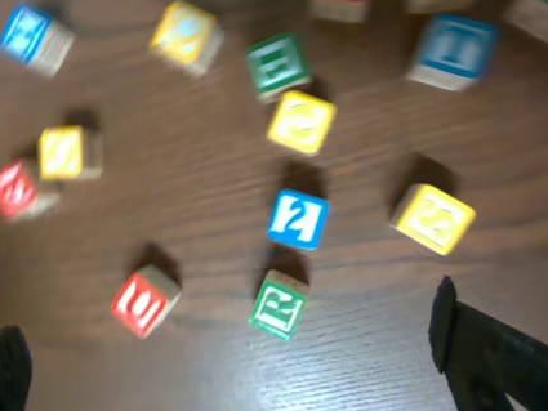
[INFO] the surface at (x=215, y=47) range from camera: 277 millimetres.
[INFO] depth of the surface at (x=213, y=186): 286 millimetres.
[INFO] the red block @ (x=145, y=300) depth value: 261 millimetres.
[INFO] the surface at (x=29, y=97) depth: 296 millimetres.
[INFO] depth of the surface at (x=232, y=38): 281 millimetres.
